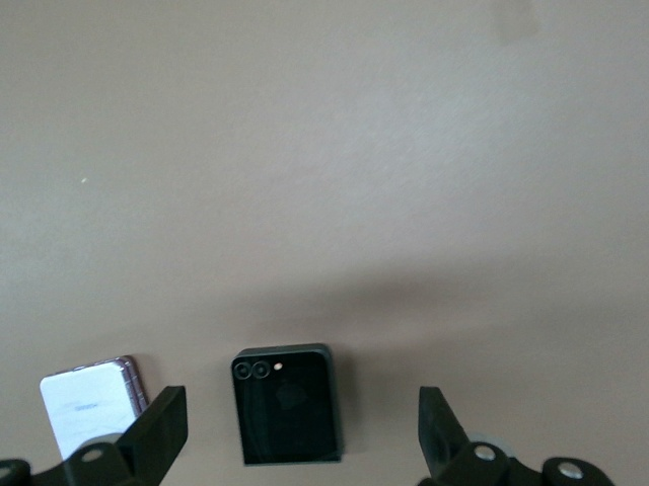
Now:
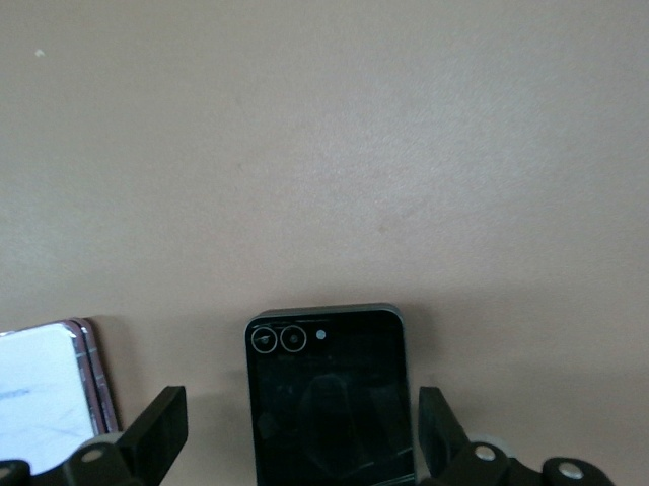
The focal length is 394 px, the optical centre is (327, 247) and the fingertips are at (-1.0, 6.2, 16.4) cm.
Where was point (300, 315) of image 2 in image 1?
[264, 355]
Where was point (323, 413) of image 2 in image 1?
[282, 415]
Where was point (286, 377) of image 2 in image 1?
[258, 393]
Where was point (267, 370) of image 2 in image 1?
[246, 389]
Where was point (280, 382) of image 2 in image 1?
[254, 397]
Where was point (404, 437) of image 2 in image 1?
[331, 430]
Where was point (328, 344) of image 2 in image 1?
[283, 372]
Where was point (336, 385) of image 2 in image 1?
[289, 397]
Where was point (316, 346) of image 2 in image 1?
[276, 374]
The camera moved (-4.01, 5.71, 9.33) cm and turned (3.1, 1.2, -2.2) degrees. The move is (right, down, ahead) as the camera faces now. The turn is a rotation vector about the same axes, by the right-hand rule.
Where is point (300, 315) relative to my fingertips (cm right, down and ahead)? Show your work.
In image 1: (264, 355)
Lens distortion: small
With the camera's turn undone = (264, 355) rotated by (-3.1, -1.2, 2.2) degrees = (250, 376)
Parallax in y = 376 - 315 = 61 px
Pixels from centre = 376 - 247 = 129 px
Depth = (focal length × move down - pixels from centre × move ahead) / parallax = (394 × 5.71 - 129 × 9.33) / 61 = (2249.74 - 1203.57) / 61 = 1046.17 / 61 = 17.2 cm
Right of the camera = (x - centre x) × depth / focal length = (300 - 327) × 17.2 / 394 = -1.2 cm
Down from the camera = (y - centre y) × depth / focal length = (315 - 247) × 17.2 / 394 = 3.0 cm
Offset = (right, down, depth) - fingertips = (-1.2, 3.0, 17.2) - (-1.0, 6.2, 16.4) = (-0.2, -3.2, 0.8) cm
Between the fingers? no
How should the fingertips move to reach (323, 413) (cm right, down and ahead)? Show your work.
In image 1: (282, 415)
Lens distortion: small
With the camera's turn undone = (282, 415) rotated by (-3.1, -1.2, 2.2) degrees = (265, 439)
Parallax in x = 265 - 323 = -58 px
Pixels from centre = 265 - 327 = -62 px
Depth = (focal length × move right - pixels from centre × move ahead) / parallax = (394 × (-4.01) - (-62) × 9.33) / (-58) = (-1579.94 - (-578.46)) / (-58) = -1001.48 / (-58) = 17.3 cm
Right of the camera = (x - centre x) × depth / focal length = (323 - 327) × 17.3 / 394 = -0.2 cm
Down from the camera = (y - centre y) × depth / focal length = (413 - 247) × 17.3 / 394 = 7.3 cm
Offset = (right, down, depth) - fingertips = (-0.2, 7.3, 17.3) - (-1.0, 6.2, 16.4) = (0.8, 1.1, 0.9) cm
Between the fingers? maybe
